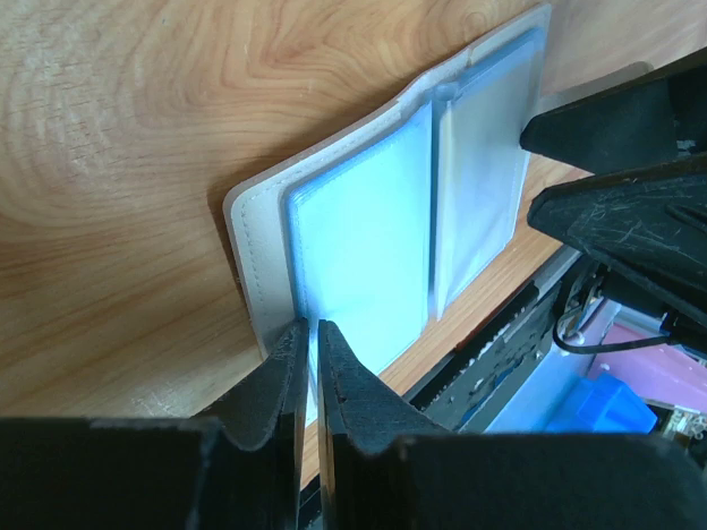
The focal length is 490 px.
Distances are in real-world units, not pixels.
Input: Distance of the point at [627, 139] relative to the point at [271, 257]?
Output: About 5.8 in.
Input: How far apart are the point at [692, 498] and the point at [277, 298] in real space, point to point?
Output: About 4.3 in.
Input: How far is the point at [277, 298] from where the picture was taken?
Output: About 5.3 in.
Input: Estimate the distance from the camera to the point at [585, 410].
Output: About 29.2 in.
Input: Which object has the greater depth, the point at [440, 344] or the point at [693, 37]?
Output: The point at [693, 37].
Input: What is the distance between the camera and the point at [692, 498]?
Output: About 1.3 in.
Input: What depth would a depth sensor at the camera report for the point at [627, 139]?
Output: About 7.6 in.
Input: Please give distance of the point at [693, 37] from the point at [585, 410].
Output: About 20.4 in.
